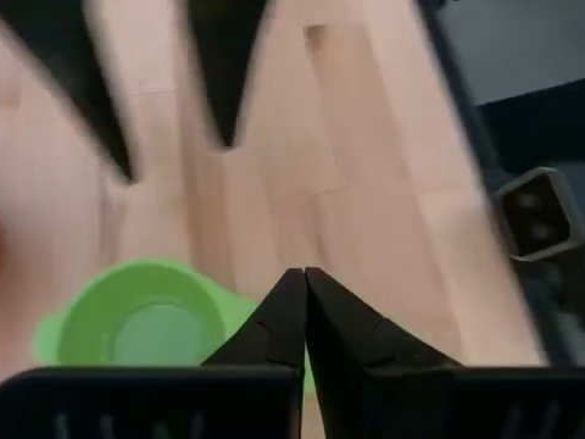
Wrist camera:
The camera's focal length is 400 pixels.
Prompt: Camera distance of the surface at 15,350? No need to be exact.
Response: It's about 18 cm away.

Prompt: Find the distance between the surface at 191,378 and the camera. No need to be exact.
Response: The camera is 3 cm from the surface at 191,378.

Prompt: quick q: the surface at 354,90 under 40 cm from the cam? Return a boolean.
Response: True

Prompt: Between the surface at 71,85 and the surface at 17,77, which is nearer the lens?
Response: It looks like the surface at 71,85 is nearer.

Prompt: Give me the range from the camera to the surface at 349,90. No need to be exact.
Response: Looks like 27 cm.

